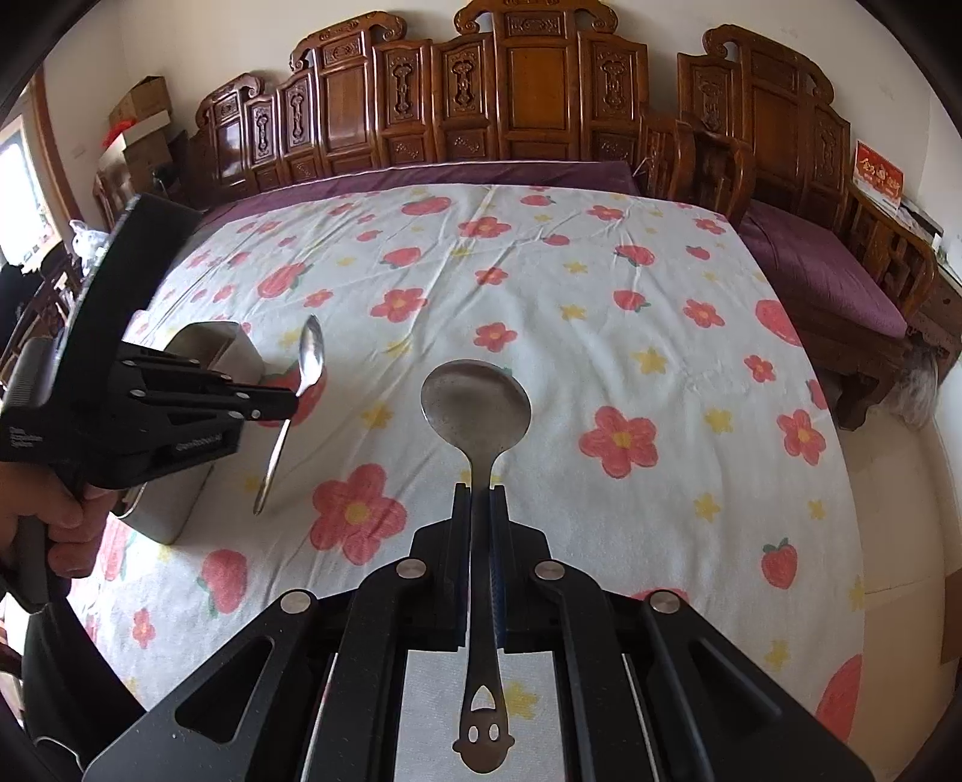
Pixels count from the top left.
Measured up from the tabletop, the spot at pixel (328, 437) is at 0.0cm.
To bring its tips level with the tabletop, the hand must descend 8.7cm.
